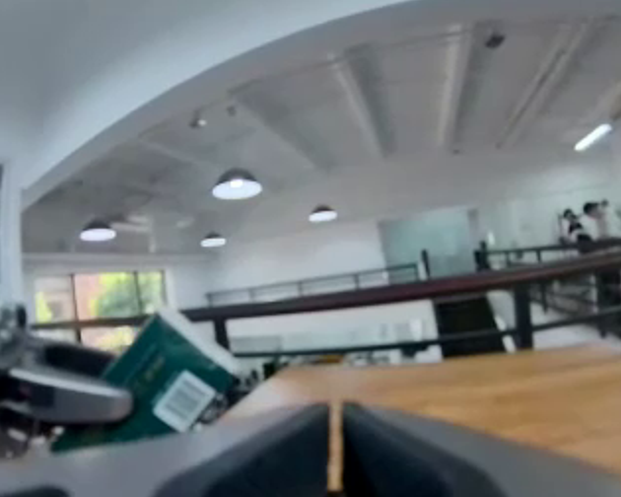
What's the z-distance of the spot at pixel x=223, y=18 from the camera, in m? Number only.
1.38
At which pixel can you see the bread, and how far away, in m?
not in view
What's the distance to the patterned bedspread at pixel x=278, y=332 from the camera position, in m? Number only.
not in frame
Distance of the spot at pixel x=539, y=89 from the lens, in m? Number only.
3.53
